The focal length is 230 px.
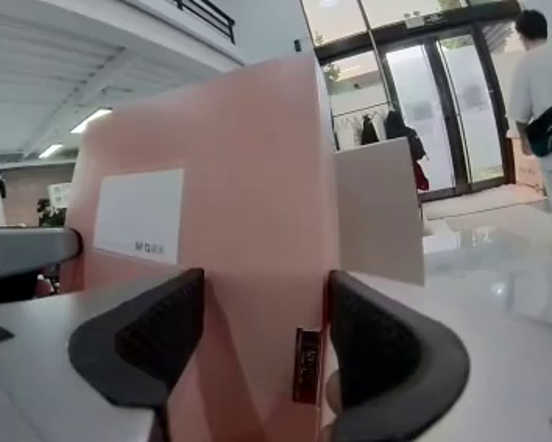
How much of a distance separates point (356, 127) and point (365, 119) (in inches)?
8.14

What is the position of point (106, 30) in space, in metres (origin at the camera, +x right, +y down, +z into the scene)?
(-1.342, -1.382, 1.176)

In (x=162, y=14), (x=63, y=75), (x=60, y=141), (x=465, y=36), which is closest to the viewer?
(x=162, y=14)

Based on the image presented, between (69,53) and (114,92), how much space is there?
4.057 feet

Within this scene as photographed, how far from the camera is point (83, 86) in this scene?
2.165 metres

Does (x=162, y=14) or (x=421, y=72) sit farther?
(x=421, y=72)

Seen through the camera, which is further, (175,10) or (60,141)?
(60,141)

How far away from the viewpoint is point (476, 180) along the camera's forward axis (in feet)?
9.243

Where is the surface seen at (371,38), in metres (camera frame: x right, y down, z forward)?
(1.464, -2.571, 2.625)

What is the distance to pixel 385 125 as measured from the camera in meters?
2.621

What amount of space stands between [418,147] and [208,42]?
287.3 cm

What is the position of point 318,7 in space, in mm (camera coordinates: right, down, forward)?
(737, -3330, 2724)

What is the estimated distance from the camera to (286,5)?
2.686m

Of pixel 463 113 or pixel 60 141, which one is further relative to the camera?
pixel 60 141

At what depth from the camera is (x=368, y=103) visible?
3.009m

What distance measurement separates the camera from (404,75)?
8.939 ft

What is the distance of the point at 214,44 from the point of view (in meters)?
2.201

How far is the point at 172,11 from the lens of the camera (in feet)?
5.045

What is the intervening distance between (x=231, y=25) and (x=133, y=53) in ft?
7.113

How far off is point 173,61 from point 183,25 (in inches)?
15.81

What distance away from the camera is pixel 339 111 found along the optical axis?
3.184 metres

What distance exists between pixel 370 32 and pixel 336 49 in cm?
59.0

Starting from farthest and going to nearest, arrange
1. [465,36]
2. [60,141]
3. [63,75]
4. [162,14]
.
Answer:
[60,141], [465,36], [63,75], [162,14]
